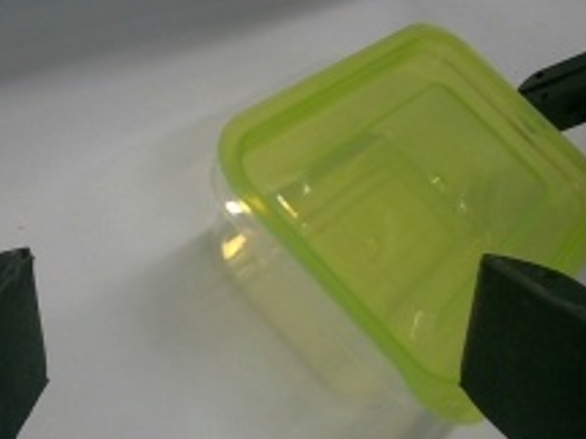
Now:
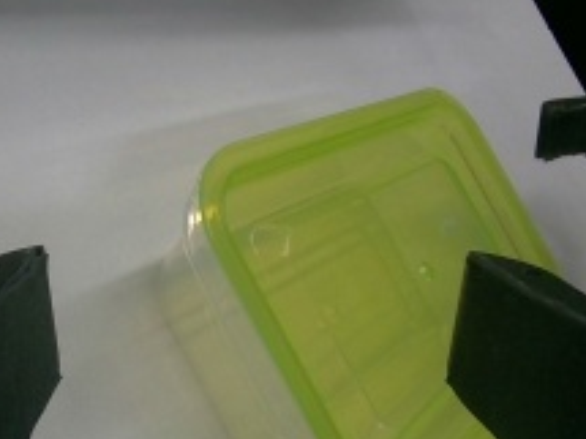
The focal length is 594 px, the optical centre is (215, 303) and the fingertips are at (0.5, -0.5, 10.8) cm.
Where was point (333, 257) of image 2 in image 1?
[366, 195]
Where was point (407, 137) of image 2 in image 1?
[402, 72]
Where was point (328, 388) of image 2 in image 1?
[382, 309]
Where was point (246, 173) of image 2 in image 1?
[256, 137]
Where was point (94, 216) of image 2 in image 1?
[138, 209]
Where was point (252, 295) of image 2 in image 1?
[294, 242]
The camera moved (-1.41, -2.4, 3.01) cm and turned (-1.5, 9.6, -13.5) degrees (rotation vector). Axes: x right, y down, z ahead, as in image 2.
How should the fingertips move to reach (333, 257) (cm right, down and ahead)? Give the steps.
In image 1: (366, 195)
Lens distortion: small
With the camera's turn undone = (366, 195) rotated by (1.5, -9.6, 13.5) degrees = (287, 208)
Shift in y = 208 − 257 = -49 px
Pixels from centre = 208 − 303 = -95 px
Depth = (focal length × move down − pixels from centre × move ahead) / shift = (594 × (-2.4) − (-95) × 3.01) / (-49) = (-1425.6 − (-285.95)) / (-49) = -1139.65 / (-49) = 23.3 cm
Right of the camera = (x − centre x) × depth / focal length = (333 − 215) × 23.3 / 594 = 4.6 cm
Down from the camera = (y − centre y) × depth / focal length = (257 − 303) × 23.3 / 594 = -1.8 cm
From the fingertips = (right, down, depth) − fingertips = (4.6, -1.8, 23.3) − (0.5, -0.5, 10.8) = (4.1, -1.3, 12.5) cm
Between the fingers? no
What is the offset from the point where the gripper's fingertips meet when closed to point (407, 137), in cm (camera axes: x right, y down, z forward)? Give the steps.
In image 1: (402, 72)
Lens distortion: small
With the camera's turn undone = (402, 72) rotated by (1.5, -9.6, 13.5) degrees = (347, 102)
Shift in x = 347 − 407 = -60 px
Pixels from centre = 347 − 215 = 132 px
Depth = (focal length × move right − pixels from centre × move ahead) / shift = (594 × (-1.41) − 132 × 3.01) / (-60) = (-837.54 − 397.32) / (-60) = -1234.86 / (-60) = 20.6 cm
Right of the camera = (x − centre x) × depth / focal length = (407 − 215) × 20.6 / 594 = 6.7 cm
Down from the camera = (y − centre y) × depth / focal length = (137 − 303) × 20.6 / 594 = -5.8 cm
From the fingertips = (right, down, depth) − fingertips = (6.7, -5.8, 20.6) − (0.5, -0.5, 10.8) = (6.2, -5.3, 9.8) cm
Between the fingers? no
